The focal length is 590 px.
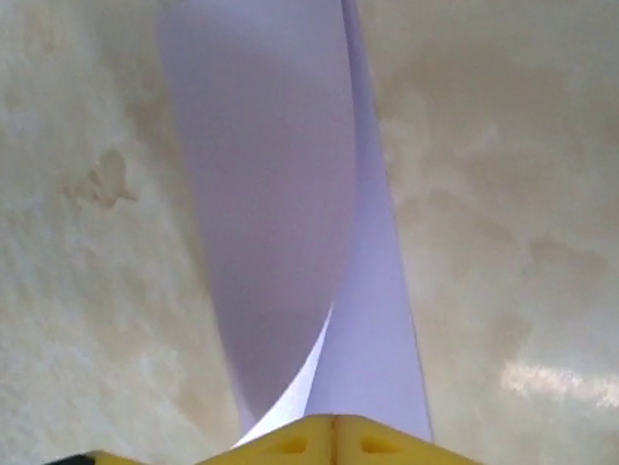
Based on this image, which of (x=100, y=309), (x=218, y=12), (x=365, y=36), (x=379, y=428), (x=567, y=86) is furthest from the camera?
(x=100, y=309)

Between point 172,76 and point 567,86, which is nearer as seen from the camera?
point 567,86

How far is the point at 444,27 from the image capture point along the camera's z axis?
0.145 m

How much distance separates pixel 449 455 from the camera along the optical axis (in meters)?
0.076

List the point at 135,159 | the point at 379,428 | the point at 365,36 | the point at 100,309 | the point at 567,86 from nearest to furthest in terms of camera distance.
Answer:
the point at 379,428, the point at 567,86, the point at 365,36, the point at 135,159, the point at 100,309

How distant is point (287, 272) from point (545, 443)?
10.0cm

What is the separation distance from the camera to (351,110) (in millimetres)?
173

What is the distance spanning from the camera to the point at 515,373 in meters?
0.155

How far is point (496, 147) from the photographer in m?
0.144

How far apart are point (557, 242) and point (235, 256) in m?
0.128

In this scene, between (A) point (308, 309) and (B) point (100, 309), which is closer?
(A) point (308, 309)

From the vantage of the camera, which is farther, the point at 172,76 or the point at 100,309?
the point at 100,309

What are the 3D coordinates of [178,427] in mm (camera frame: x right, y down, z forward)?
(-66, 98, 298)

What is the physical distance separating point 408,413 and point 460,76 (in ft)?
0.345

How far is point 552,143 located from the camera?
134 mm

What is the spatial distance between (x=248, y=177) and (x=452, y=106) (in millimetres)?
88

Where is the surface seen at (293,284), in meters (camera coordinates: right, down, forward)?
(-0.006, 0.019, 0.210)

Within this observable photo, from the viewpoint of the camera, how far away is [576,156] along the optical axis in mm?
131

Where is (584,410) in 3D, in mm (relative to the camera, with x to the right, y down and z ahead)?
(69, 45, 144)

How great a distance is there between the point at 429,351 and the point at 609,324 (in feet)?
0.177

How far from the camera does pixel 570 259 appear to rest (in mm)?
137

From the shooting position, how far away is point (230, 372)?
0.252 m

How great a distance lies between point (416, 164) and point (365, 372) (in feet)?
0.243
